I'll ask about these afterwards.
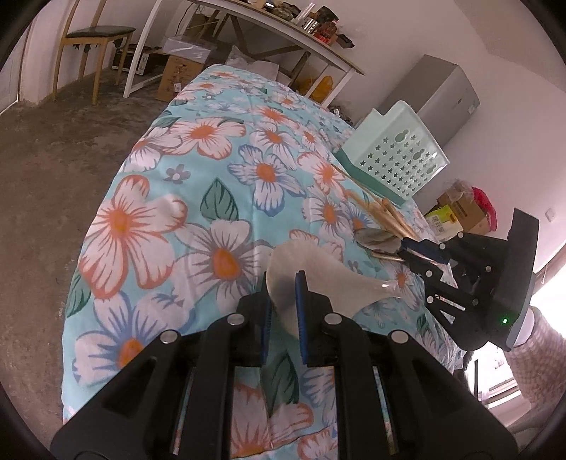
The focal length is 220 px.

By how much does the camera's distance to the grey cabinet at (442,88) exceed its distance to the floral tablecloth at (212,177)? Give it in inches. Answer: Along the optical axis, the grey cabinet at (442,88) is offset behind the floral tablecloth at (212,177) by 47 inches.
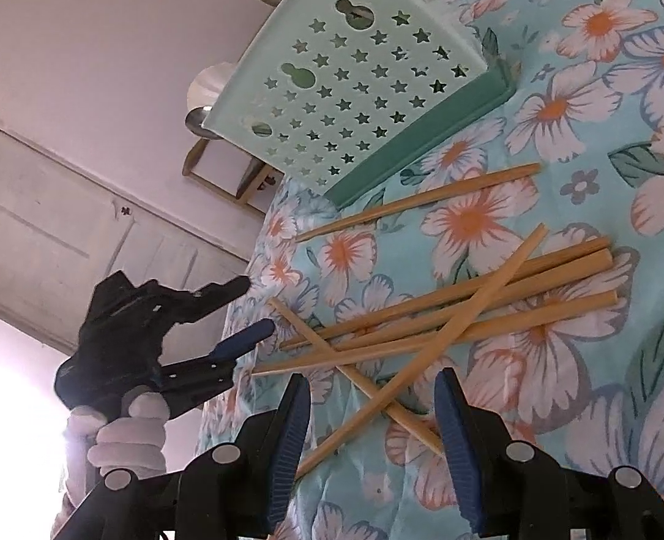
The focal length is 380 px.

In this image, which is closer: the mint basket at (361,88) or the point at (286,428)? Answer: Measured from the camera, the closer of the mint basket at (361,88) and the point at (286,428) is the point at (286,428).
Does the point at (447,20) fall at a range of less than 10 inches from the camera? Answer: yes
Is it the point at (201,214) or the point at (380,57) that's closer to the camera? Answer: Of the point at (201,214) and the point at (380,57), the lower depth value goes to the point at (380,57).
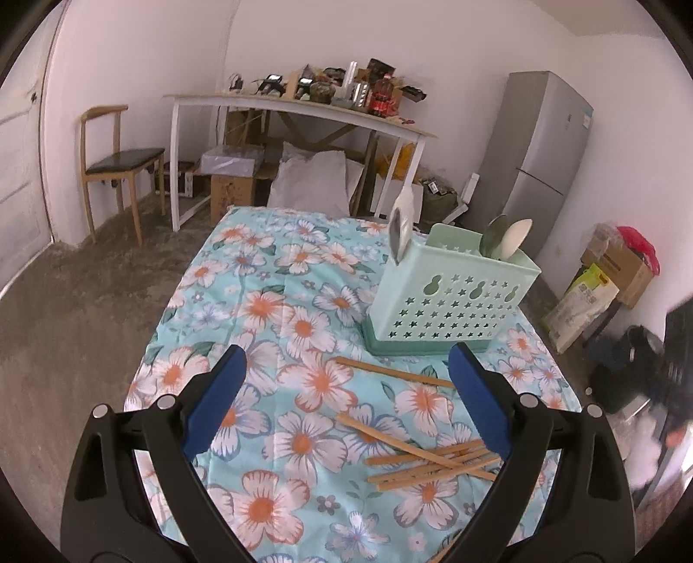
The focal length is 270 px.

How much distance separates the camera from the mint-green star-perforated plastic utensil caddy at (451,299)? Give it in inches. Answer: The depth of the mint-green star-perforated plastic utensil caddy at (451,299) is 10 inches.
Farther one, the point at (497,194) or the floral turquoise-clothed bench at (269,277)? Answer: Of the two, the point at (497,194) and the floral turquoise-clothed bench at (269,277), the farther is the point at (497,194).
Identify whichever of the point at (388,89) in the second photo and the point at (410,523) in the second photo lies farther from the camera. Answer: From the camera's viewpoint, the farther of the point at (388,89) in the second photo and the point at (410,523) in the second photo is the point at (388,89) in the second photo.
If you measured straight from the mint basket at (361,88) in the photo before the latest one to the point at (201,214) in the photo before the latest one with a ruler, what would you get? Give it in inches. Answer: distance from the mint basket at (361,88) in the photo before the latest one to the point at (201,214) in the photo before the latest one is roughly 70 inches
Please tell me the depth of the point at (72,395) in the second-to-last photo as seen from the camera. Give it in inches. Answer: Judging by eye, the point at (72,395) in the second-to-last photo is 9 inches from the camera.
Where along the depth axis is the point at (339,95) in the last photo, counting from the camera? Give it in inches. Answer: The point at (339,95) in the last photo has a depth from the camera of 46 inches.
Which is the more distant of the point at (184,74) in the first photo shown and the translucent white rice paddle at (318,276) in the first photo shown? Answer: Of the two, the point at (184,74) in the first photo shown and the translucent white rice paddle at (318,276) in the first photo shown, the farther is the point at (184,74) in the first photo shown.
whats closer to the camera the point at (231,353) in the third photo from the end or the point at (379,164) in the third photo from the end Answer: Looking at the point at (231,353) in the third photo from the end and the point at (379,164) in the third photo from the end, the camera sits closer to the point at (231,353) in the third photo from the end.
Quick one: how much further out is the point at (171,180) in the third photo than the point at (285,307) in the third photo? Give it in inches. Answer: The point at (171,180) in the third photo is farther from the camera than the point at (285,307) in the third photo by 30 inches.
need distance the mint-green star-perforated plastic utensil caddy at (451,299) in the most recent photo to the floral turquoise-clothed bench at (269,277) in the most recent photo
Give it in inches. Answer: The Euclidean distance from the mint-green star-perforated plastic utensil caddy at (451,299) in the most recent photo to the floral turquoise-clothed bench at (269,277) in the most recent photo measures 8 inches.
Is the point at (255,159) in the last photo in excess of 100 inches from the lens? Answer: no
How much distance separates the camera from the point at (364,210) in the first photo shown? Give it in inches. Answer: The point at (364,210) in the first photo shown lies at roughly 10 inches from the camera.
